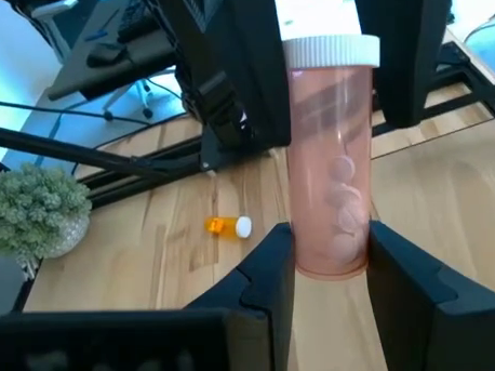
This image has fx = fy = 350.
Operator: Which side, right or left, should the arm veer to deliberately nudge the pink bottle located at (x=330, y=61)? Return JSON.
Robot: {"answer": "right"}
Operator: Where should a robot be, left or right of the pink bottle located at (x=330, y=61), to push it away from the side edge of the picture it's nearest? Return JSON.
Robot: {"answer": "right"}
